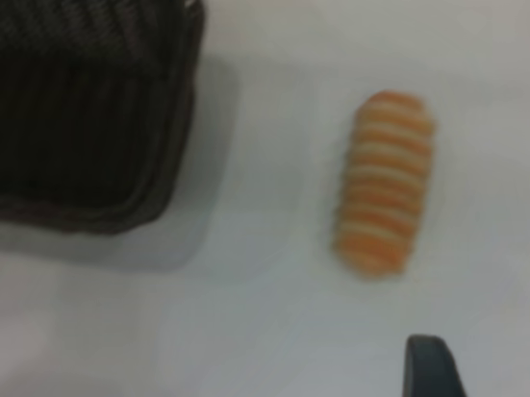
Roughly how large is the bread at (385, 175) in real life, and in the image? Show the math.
True span ≈ 14.4 cm
Endpoints: (366, 276), (402, 93)
Span in pixels = √((402 - 366)² + (276 - 93)²) = 187 px
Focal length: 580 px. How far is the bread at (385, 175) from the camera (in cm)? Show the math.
Distance from the camera = focal length × true span / span in pixels = 580 × 14.4 / 187 = 44.7 cm
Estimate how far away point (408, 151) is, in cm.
41.9
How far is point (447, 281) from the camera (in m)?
0.42
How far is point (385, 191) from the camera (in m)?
0.41
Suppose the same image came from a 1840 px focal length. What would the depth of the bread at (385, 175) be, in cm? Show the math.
Distance from the camera = focal length × true span / span in pixels = 1840 × 14.4 / 187 = 141.7 cm
